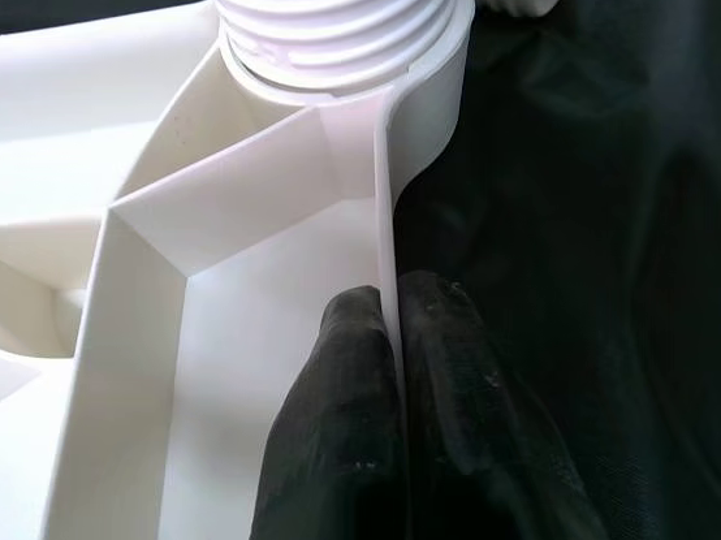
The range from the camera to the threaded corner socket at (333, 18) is 101 millimetres.
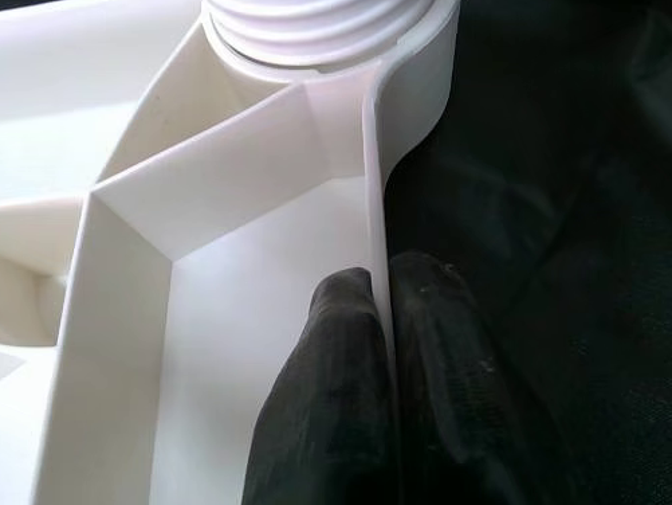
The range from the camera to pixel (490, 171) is 151 millimetres.
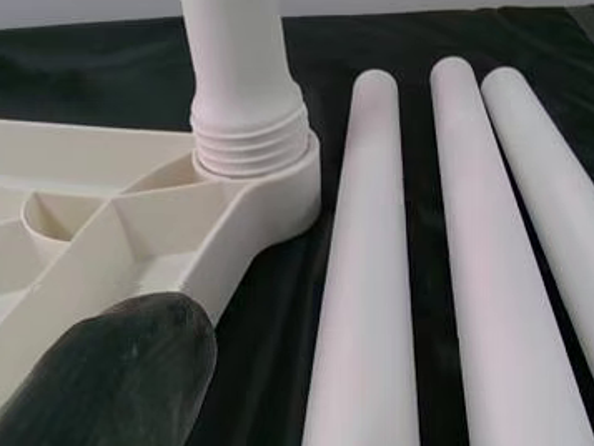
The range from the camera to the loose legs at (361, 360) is 189 millimetres.
